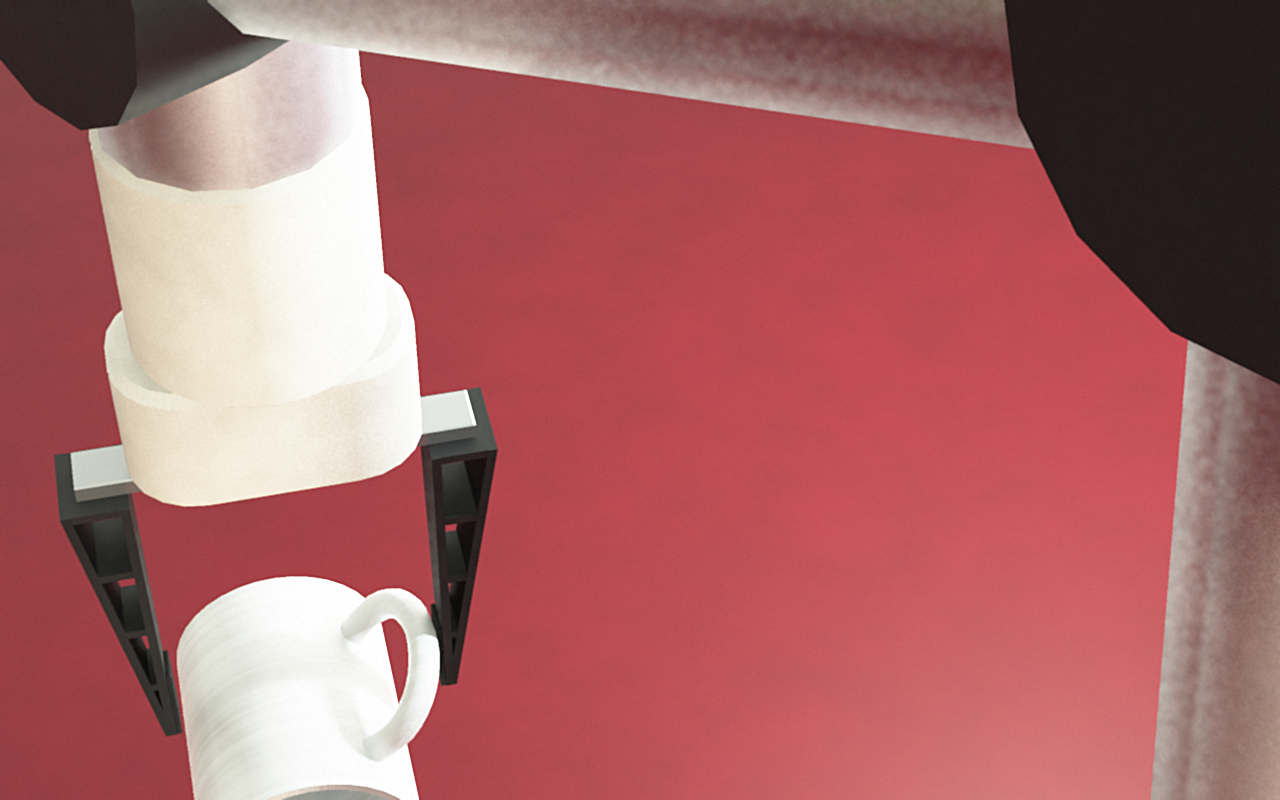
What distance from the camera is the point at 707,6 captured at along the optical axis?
16.41 inches

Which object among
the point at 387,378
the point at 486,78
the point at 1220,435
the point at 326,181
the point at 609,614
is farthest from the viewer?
the point at 486,78

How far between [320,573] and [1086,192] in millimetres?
1064

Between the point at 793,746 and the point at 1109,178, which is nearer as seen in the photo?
the point at 1109,178

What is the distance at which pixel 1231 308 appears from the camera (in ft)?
1.13

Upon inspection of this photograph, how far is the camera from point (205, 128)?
591mm

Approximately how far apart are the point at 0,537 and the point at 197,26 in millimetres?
934

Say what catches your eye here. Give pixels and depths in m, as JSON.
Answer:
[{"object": "mug", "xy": [303, 693], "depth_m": 0.788}]

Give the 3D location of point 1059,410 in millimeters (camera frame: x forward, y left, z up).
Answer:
(1477, -265, -7)

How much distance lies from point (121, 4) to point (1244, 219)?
11.37 inches

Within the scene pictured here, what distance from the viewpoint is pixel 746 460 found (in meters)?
1.45

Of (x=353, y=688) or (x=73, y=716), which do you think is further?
(x=73, y=716)

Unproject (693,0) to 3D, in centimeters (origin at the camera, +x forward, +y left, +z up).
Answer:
(41.8, -1.0, 7.1)

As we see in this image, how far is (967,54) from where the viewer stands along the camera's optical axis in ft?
1.25

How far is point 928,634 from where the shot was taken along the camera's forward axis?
131.8cm

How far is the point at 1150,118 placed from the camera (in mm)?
340

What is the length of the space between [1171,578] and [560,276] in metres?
1.22

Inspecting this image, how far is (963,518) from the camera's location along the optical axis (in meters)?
1.40
